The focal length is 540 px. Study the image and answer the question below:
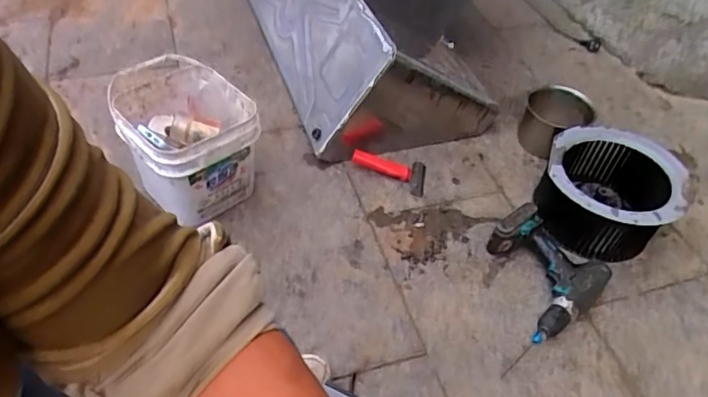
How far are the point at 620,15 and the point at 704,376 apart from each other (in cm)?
145.5

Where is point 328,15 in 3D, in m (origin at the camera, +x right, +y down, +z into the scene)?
(-0.060, -0.429, 1.271)

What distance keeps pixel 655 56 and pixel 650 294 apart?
98.4 cm

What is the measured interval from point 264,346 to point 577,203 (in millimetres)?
832

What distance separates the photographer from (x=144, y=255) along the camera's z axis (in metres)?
0.25

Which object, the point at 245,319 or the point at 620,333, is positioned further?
the point at 620,333

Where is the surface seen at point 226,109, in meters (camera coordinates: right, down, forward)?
(-0.233, -0.162, 0.992)

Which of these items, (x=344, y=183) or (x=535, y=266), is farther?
(x=344, y=183)

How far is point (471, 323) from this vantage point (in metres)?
0.92

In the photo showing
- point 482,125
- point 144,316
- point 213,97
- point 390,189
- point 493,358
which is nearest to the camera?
point 144,316

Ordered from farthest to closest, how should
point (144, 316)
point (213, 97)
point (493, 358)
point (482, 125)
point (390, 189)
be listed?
1. point (482, 125)
2. point (390, 189)
3. point (213, 97)
4. point (493, 358)
5. point (144, 316)

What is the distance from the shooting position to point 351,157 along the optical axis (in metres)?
1.14

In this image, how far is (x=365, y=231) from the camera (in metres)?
1.02

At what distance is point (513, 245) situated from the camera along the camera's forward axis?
1009mm

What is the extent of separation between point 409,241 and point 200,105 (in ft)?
1.54

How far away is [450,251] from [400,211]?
0.419ft

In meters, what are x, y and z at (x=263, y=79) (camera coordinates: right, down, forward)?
(-0.228, -0.300, 1.365)

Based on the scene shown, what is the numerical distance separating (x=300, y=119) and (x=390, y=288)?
19.02 inches

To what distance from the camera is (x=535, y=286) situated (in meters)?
0.97

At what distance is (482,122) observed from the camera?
1239mm

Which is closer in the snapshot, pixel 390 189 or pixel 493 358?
pixel 493 358

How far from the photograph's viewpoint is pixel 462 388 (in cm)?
81.9

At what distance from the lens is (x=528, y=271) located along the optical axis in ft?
3.27
